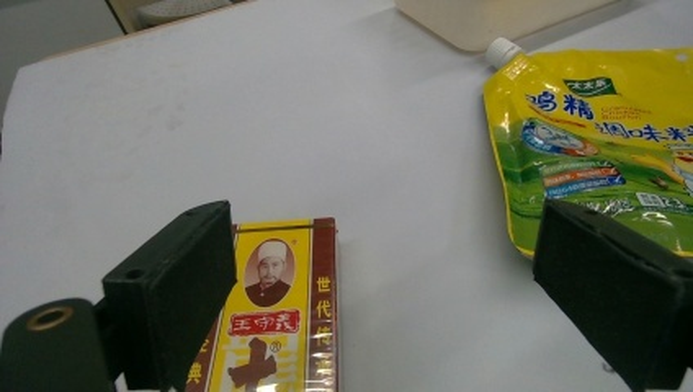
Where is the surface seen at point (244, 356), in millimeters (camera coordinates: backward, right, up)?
(-134, -39, -61)

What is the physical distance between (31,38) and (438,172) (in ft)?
4.552

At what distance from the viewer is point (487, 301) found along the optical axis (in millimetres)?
164

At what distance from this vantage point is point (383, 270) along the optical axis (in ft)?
0.584

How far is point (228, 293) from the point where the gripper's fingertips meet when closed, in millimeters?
49

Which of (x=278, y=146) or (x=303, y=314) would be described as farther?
(x=278, y=146)

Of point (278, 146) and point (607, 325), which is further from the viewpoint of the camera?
point (278, 146)

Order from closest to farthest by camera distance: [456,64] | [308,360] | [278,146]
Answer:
[308,360]
[278,146]
[456,64]

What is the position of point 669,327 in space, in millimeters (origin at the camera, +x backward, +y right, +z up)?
(-58, 53, -22)

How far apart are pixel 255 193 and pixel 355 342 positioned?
0.355ft

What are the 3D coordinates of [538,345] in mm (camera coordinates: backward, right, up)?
(-150, 81, -64)

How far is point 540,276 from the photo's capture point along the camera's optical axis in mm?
90

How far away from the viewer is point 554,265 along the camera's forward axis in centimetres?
8.5

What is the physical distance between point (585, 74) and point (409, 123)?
0.137m

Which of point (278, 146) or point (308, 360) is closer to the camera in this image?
point (308, 360)

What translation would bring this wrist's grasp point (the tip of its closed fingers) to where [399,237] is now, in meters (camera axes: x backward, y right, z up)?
(-0.076, 0.018, -0.015)

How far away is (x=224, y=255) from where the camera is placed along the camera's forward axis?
0.088 metres

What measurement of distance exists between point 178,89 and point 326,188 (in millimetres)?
176

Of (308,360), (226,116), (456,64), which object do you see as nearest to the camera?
(308,360)

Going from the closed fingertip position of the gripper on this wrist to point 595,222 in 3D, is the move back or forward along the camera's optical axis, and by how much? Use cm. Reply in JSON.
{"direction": "back", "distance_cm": 3.7}

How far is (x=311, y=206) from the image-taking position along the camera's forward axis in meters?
0.208

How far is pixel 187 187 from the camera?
0.226m

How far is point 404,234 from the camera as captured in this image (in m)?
0.191

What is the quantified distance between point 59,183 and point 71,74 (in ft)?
0.508

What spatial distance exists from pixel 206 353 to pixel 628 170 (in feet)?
0.677

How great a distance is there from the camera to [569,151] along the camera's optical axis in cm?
18.3

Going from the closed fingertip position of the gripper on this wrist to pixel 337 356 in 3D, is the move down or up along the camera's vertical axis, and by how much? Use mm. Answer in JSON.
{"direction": "down", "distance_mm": 53}
